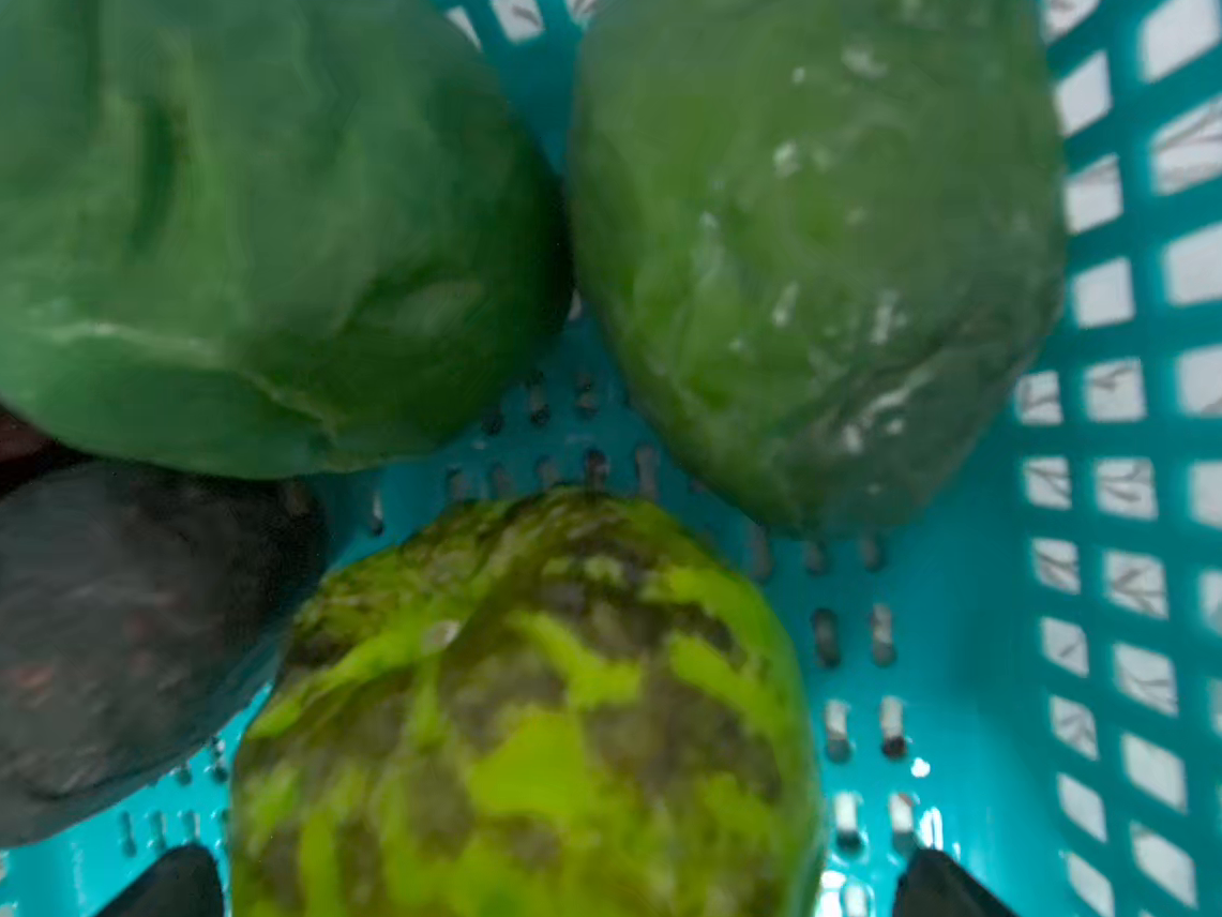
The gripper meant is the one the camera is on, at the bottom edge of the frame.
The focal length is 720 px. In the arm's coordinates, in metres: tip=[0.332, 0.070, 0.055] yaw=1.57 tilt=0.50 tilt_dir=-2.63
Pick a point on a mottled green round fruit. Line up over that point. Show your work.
Mottled green round fruit: at (516, 814)
Going straight down, the gripper lands at: (561, 900)
Error right in the image ≈ 0.003 m
Error up in the image ≈ 0.023 m
Image right, in the arm's axes = (cos(yaw), sin(yaw)) = (cos(1.57), sin(1.57)) = (0.001, 1.000)
Image up, in the arm's axes = (-sin(yaw), cos(yaw)) = (-1.000, 0.001)
Move = error right × image right + error up × image up = 0.003 × (0.001, 1.000) + 0.023 × (-1.000, 0.001) = (-0.023, 0.003) m
Target = tip + move = (0.332, 0.070) + (-0.023, 0.003) = (0.309, 0.073) m
Length of the move = √((-0.023)² + 0.003²) = 0.023 m
Lined up already (within 0.02 m)? 0.023 ≥ 0.02, so no
